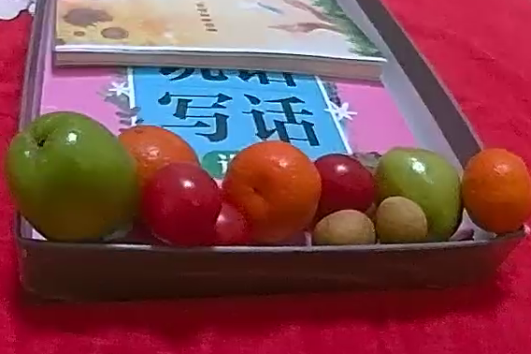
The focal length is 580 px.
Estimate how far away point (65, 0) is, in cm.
32.7
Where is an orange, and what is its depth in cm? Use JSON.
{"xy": [158, 150], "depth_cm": 22.1}
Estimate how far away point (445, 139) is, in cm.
30.7
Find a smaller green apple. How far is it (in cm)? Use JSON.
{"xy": [419, 188], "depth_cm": 24.2}
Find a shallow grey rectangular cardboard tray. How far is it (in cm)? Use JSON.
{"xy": [257, 268], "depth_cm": 21.6}
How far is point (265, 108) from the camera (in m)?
0.306
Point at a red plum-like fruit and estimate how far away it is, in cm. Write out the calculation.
Location: (181, 203)
Edge pixels: (180, 246), (185, 161)
Apparent size = sqrt((185 - 180)^2 + (246 - 161)^2) = 85 px
True size ≈ 2.9 cm
Depth = focal length * true size / apparent size = 580 * 2.9 / 85 = 19.8 cm
